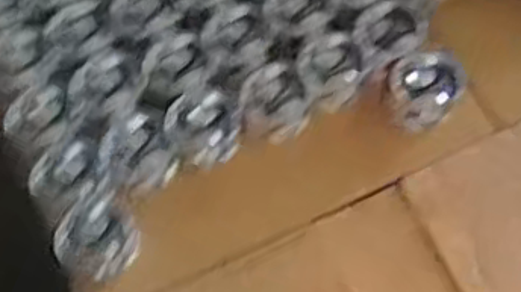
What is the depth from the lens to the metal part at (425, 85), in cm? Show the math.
Opposite edges: (384, 82), (467, 82)
Real size parallel to the image plane ≈ 9.9 cm
Size in the image = 467 − 384 = 83 px
Focal length ≈ 900 px
Depth = focal length × real size ÷ size in the image = 900 × 9.9 ÷ 83 = 107.3 cm
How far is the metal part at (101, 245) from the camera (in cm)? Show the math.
Opposite edges: (53, 240), (140, 240)
Real size parallel to the image plane ≈ 9.9 cm
Size in the image = 140 − 53 = 87 px
Depth = focal length × real size ÷ size in the image = 900 × 9.9 ÷ 87 = 102.4 cm
